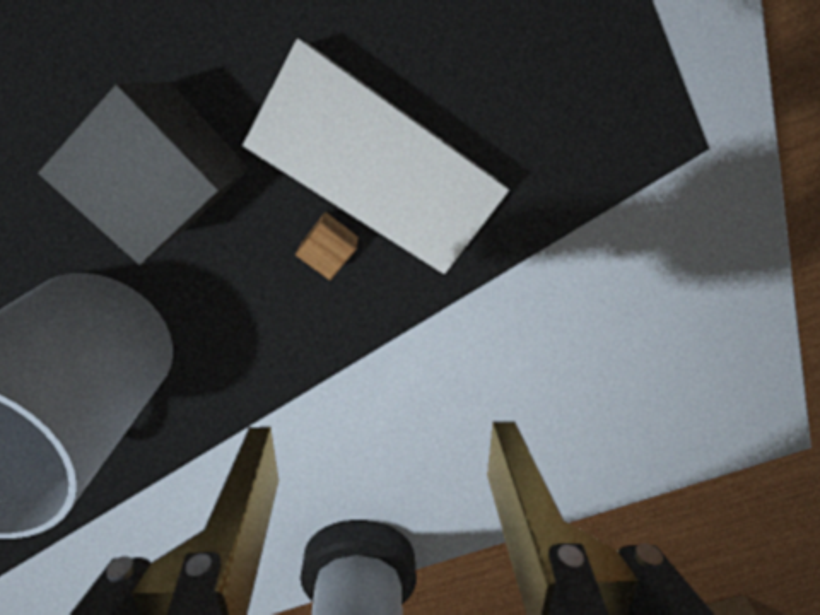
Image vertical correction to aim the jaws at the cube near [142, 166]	up
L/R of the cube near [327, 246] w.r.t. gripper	left
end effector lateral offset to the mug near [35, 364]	15cm left
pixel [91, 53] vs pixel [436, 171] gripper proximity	pixel [436, 171]
